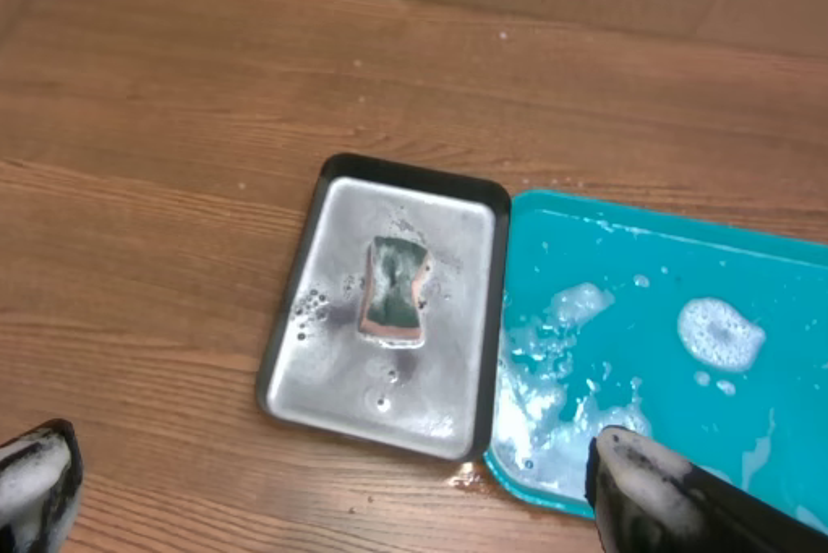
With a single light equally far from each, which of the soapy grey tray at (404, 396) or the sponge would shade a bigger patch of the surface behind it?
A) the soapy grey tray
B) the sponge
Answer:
A) the soapy grey tray
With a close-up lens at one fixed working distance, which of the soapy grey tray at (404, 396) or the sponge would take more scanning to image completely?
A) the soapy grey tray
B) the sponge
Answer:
A) the soapy grey tray
